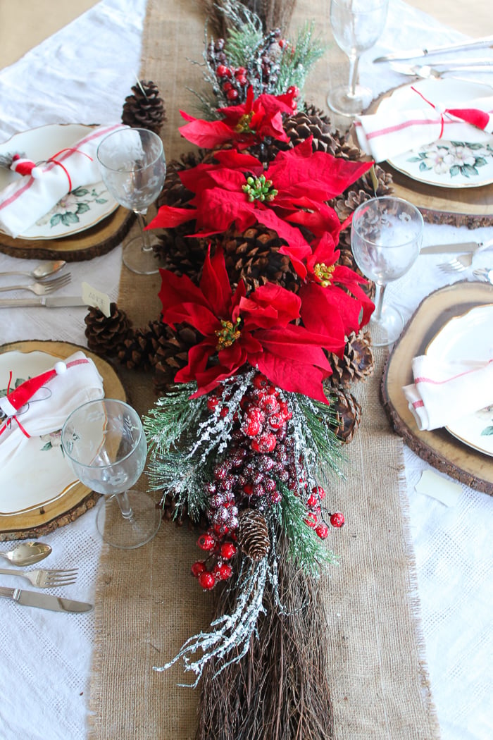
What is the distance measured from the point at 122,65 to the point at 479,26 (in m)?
0.84

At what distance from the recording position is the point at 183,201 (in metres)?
0.92

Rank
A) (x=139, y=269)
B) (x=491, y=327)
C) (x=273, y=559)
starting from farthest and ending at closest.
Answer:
(x=139, y=269)
(x=491, y=327)
(x=273, y=559)

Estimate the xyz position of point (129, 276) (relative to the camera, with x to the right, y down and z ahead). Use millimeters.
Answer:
(-190, -152, 986)

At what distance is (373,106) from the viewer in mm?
1138

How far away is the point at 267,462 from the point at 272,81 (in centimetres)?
75

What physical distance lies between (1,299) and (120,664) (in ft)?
1.90

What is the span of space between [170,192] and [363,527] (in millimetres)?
562

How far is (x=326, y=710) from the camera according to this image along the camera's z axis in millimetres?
586

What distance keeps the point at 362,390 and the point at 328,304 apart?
17 centimetres

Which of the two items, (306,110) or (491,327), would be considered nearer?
(491,327)

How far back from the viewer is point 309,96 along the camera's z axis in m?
1.25

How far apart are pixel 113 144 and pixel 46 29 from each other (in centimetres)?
75

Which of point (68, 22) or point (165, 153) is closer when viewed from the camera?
point (165, 153)

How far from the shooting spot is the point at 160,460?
737 mm

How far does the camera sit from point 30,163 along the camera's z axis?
3.37 feet

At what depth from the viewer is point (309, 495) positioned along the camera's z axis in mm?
682

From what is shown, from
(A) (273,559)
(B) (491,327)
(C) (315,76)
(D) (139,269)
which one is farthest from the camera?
(C) (315,76)

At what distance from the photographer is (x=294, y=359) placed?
66 centimetres

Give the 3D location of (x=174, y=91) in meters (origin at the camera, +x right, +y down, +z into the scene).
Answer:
(-0.15, -0.59, 1.28)

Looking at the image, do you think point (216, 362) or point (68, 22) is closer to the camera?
point (216, 362)

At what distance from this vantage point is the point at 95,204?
103cm

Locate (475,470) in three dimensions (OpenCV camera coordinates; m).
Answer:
(0.27, 0.12, 0.73)
